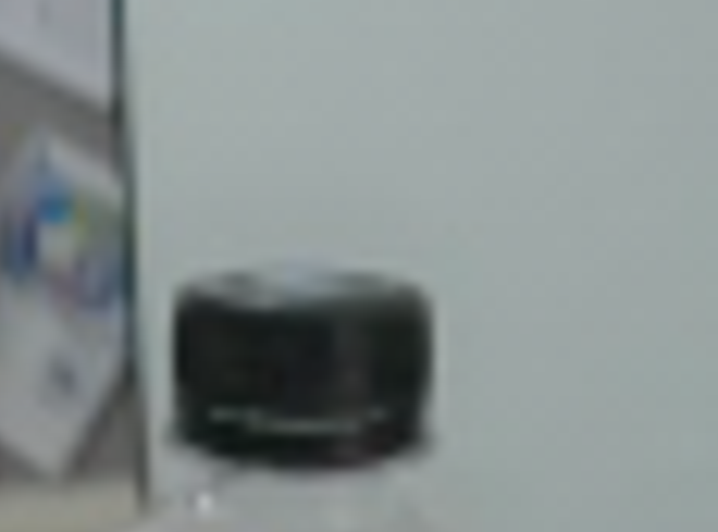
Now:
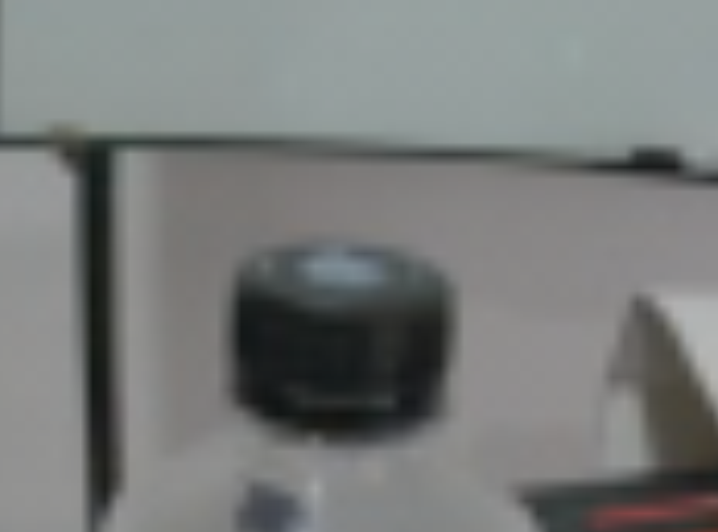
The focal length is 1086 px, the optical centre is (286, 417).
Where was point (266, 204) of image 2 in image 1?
out of view
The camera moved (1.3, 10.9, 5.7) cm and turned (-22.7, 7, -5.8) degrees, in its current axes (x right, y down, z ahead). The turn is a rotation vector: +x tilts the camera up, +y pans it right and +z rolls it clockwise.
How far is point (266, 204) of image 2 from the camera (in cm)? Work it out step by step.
Same point in image 1: out of view, so can't triangulate
Depth: about 108.4 cm
